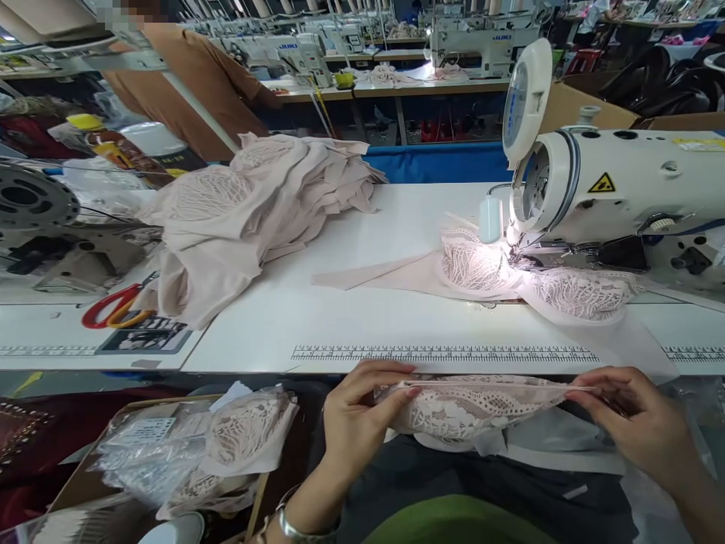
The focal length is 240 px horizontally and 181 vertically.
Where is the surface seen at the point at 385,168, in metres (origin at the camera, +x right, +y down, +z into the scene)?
(0.081, -0.448, 0.781)

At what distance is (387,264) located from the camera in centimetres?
41.0

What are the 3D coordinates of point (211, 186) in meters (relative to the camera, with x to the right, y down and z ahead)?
(-0.193, -0.155, 0.397)

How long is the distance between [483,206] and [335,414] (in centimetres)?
33.5

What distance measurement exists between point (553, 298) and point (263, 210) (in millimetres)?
448

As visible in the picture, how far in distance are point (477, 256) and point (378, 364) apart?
0.244 meters

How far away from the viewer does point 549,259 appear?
1.115 ft

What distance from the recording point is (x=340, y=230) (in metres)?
0.500

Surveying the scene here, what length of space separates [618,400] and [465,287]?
0.236 meters

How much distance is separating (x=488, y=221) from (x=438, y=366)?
24.3cm

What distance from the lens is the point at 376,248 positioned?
44.0 cm

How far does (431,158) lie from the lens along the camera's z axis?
72.6cm

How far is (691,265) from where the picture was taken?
218 mm

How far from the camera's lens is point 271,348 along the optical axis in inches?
14.51

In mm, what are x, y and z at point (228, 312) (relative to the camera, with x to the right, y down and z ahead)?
(-191, 82, 437)

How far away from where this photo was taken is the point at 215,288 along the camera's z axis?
0.450 metres

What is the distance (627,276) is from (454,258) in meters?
0.258

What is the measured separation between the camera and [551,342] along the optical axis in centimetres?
25.9
